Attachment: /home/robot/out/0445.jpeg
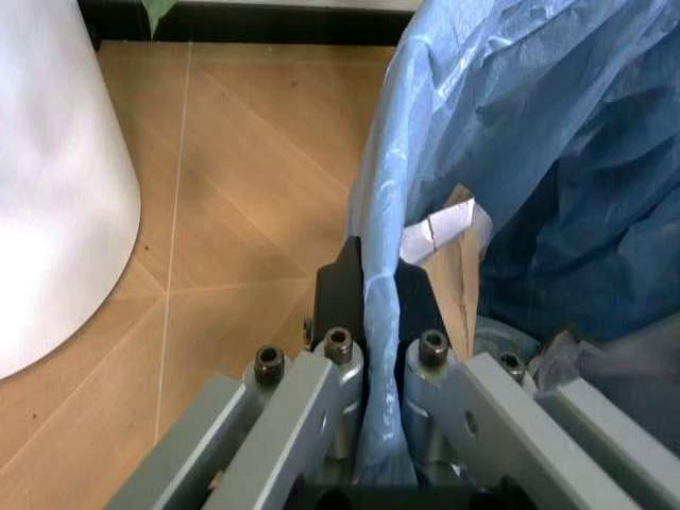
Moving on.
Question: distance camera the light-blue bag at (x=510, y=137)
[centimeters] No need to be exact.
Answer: around 18 cm

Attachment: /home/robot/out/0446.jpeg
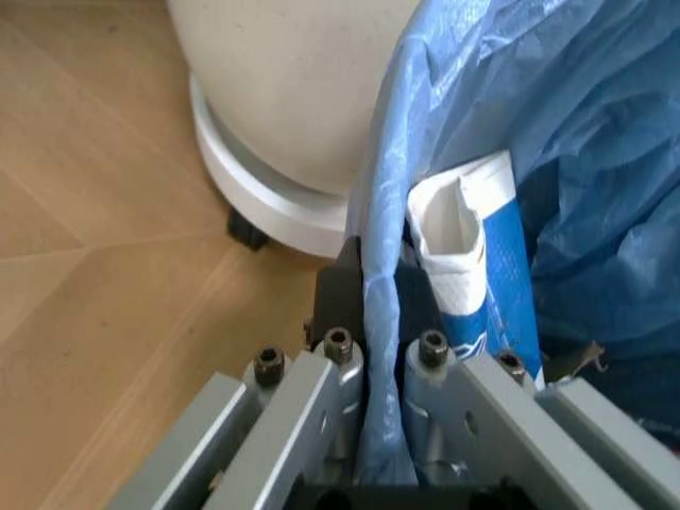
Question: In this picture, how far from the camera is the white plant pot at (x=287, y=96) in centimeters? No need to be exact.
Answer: around 27 cm

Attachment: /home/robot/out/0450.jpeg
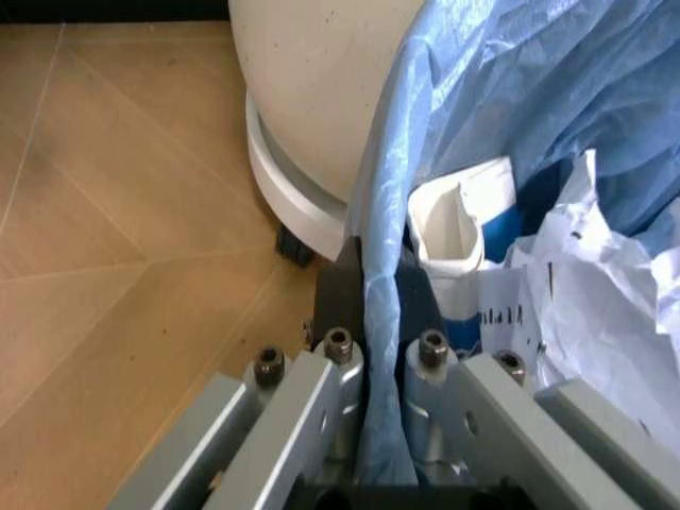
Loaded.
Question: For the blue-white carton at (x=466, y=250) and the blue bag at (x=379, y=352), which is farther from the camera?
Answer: the blue-white carton

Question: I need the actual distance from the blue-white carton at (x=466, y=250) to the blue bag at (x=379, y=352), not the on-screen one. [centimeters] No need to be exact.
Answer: around 8 cm

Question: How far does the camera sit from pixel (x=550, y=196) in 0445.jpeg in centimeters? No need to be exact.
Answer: around 20 cm

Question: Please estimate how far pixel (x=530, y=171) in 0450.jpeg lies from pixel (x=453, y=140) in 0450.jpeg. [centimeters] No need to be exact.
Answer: around 5 cm

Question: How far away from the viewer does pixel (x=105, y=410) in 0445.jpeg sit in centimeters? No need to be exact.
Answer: around 40 cm

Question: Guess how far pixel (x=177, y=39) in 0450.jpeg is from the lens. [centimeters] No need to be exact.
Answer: around 68 cm

